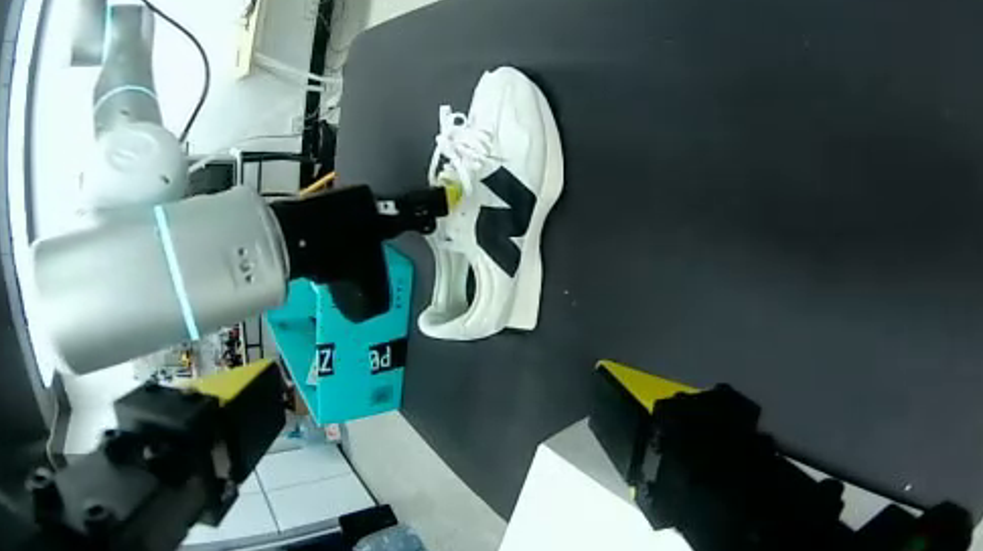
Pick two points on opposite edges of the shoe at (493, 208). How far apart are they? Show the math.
Real span ≈ 27.8 cm
Edge pixels: (483, 336), (505, 67)
Span in the image = √((505 - 483)² + (336 - 67)²) = 270 px
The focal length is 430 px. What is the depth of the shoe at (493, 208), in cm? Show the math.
Depth = focal length × real span / span in the image = 430 × 27.8 / 270 = 44.3 cm
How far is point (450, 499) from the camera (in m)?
1.92
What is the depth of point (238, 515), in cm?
227.6
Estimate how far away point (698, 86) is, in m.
0.29
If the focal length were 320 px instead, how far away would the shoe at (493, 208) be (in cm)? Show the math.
Depth = focal length × real span / span in the image = 320 × 27.8 / 270 = 32.9 cm
